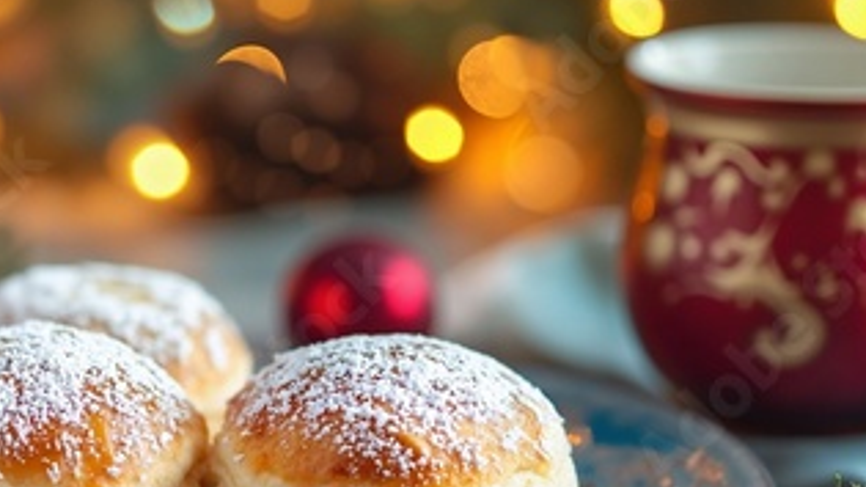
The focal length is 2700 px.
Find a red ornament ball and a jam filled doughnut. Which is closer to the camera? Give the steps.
Red ornament ball: pixel (358, 290), depth ≈ 78.6 cm
Jam filled doughnut: pixel (386, 474), depth ≈ 56.9 cm
Comparison: 56.9 < 78.6
Closer to the camera: jam filled doughnut
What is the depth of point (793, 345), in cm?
70.8
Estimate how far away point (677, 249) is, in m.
0.724
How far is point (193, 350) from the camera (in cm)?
66.9
